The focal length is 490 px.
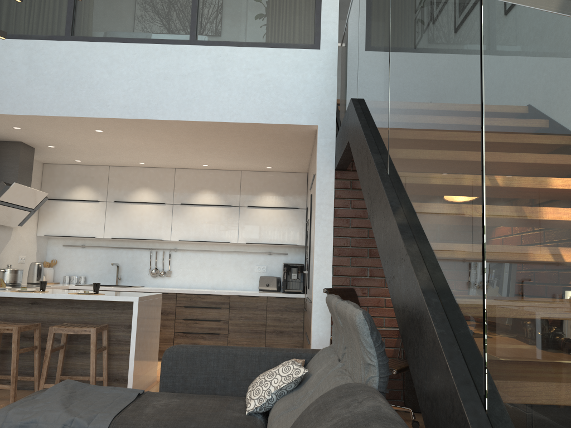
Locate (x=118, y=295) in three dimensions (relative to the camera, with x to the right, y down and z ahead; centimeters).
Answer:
(-144, 71, 428)

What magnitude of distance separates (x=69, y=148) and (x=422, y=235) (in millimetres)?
4984

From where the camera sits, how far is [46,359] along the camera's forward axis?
154 inches

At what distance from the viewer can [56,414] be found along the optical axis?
2.21 m

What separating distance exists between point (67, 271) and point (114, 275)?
0.62m

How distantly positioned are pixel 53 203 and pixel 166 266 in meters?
1.65

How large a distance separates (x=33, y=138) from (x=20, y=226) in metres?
1.34

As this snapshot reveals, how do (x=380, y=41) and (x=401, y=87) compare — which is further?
(x=380, y=41)

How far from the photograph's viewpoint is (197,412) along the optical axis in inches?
94.6

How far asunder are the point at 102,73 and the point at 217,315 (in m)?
3.02

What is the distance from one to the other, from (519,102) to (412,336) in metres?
0.80

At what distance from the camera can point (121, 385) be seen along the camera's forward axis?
14.1 feet

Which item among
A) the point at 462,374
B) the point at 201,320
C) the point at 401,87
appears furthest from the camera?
the point at 201,320

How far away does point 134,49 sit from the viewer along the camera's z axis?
4444 millimetres

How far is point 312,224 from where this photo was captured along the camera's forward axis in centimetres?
470

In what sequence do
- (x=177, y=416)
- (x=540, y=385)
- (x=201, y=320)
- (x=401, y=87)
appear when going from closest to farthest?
(x=540, y=385) < (x=401, y=87) < (x=177, y=416) < (x=201, y=320)

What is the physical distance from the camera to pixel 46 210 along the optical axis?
637 centimetres

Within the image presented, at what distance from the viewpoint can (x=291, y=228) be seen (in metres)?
6.34

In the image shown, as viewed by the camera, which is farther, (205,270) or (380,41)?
(205,270)

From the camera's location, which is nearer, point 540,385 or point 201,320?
point 540,385

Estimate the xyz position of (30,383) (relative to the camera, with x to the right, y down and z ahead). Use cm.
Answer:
(-223, 148, 431)

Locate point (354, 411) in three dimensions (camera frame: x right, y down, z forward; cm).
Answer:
(17, 50, 125)

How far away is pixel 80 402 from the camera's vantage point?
238 centimetres
